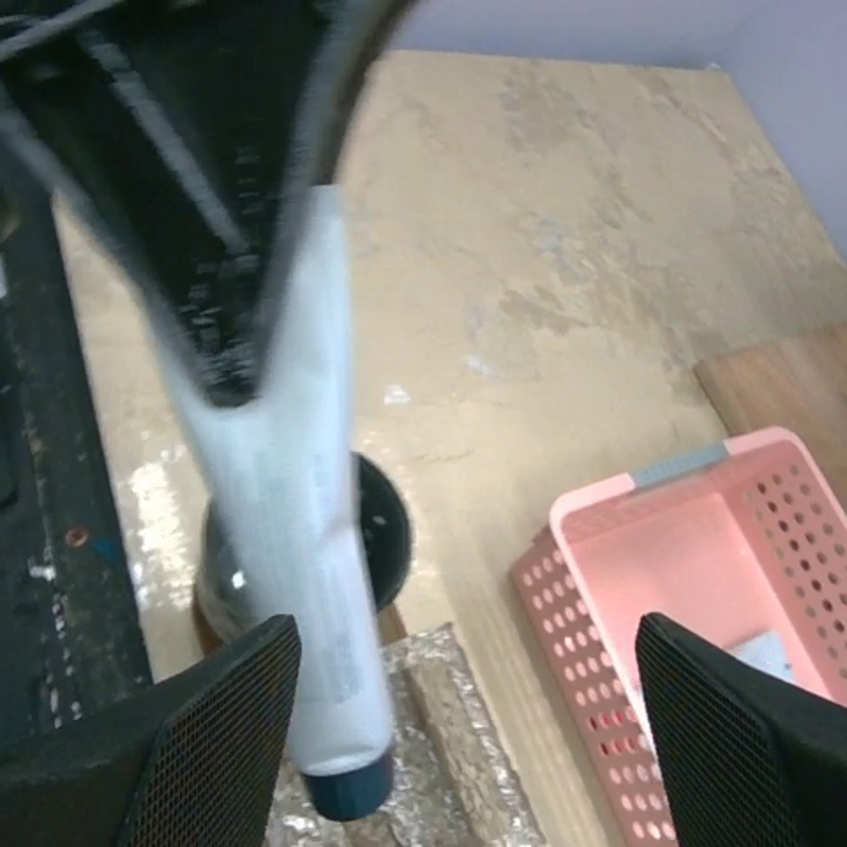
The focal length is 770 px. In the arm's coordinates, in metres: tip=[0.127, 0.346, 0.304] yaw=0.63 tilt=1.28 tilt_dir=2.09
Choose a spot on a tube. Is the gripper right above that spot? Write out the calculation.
Tube: at (272, 445)
Spot straight below the gripper: (379, 693)
Gap right in the picture ~ -0.039 m
Gap up in the picture ~ 0.045 m
Picture right, in the arm's axes = (cos(yaw), sin(yaw)) = (cos(0.63), sin(0.63)) = (0.808, 0.589)
Picture up, in the arm's axes = (-sin(yaw), cos(yaw)) = (-0.589, 0.808)
Move = gap right * picture right + gap up * picture up = -0.039 * (0.808, 0.589) + 0.045 * (-0.589, 0.808) = (-0.058, 0.013) m
Goal = tip + move = (0.127, 0.346) + (-0.058, 0.013) = (0.069, 0.359) m
Length of the move = sqrt((-0.058)**2 + 0.013**2) = 0.059 m
Lined up (within 0.02 m)? 0.059 >= 0.02, so no
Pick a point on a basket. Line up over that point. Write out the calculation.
Basket: at (708, 539)
Spot straight below the gripper: (379, 693)
Gap right in the picture ~ 0.288 m
Gap up in the picture ~ 0.164 m
Picture right, in the arm's axes = (cos(yaw), sin(yaw)) = (cos(0.63), sin(0.63)) = (0.808, 0.589)
Picture up, in the arm's axes = (-sin(yaw), cos(yaw)) = (-0.589, 0.808)
Move = gap right * picture right + gap up * picture up = 0.288 * (0.808, 0.589) + 0.164 * (-0.589, 0.808) = (0.136, 0.302) m
Goal = tip + move = (0.127, 0.346) + (0.136, 0.302) = (0.263, 0.648) m
Length of the move = sqrt(0.136**2 + 0.302**2) = 0.331 m
Lined up already (within 0.02 m)? 0.331 >= 0.02, so no
